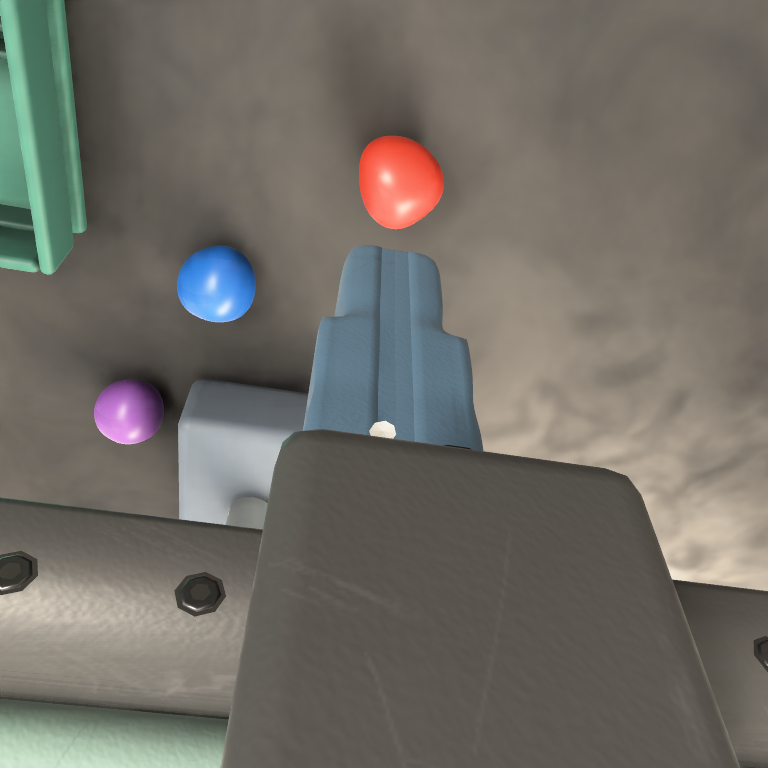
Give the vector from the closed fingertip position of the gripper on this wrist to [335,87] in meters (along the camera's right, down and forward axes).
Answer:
(-0.013, -0.062, 0.029)

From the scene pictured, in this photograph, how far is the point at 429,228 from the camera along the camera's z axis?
8.38 inches

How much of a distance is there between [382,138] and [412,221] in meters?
0.023

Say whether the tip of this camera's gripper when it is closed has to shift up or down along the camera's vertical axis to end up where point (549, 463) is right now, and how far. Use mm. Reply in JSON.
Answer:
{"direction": "down", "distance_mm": 26}

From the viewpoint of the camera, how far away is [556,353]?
24.3cm

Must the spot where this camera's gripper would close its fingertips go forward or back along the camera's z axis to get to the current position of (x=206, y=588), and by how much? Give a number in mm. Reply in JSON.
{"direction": "back", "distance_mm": 90}

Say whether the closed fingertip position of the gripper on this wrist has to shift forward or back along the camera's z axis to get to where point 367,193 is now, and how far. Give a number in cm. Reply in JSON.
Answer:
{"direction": "forward", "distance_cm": 2.8}

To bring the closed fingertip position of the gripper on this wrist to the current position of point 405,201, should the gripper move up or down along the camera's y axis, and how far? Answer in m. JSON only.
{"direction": "up", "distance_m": 0.030}

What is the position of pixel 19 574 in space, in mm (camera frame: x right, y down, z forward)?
(-34, 18, 65)

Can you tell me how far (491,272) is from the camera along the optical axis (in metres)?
0.223

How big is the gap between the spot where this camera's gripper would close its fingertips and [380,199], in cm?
4.0

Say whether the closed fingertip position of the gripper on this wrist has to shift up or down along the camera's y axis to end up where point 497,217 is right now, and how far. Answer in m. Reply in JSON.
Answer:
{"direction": "up", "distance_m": 0.032}

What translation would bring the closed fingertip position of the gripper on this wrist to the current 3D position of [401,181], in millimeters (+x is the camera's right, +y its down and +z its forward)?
(5, -34, 23)

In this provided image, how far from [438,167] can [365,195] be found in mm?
21

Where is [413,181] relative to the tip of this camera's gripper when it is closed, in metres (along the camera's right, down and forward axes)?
(0.008, -0.035, 0.024)

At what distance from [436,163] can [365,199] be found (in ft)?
0.071

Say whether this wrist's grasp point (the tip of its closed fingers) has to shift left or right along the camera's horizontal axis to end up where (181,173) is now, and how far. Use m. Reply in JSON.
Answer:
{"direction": "left", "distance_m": 0.060}

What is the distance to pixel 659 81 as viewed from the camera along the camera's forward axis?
0.184m

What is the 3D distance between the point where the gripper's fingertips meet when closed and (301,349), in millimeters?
91

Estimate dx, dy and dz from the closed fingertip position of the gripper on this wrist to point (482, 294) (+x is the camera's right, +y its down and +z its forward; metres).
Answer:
(0.033, -0.011, 0.071)
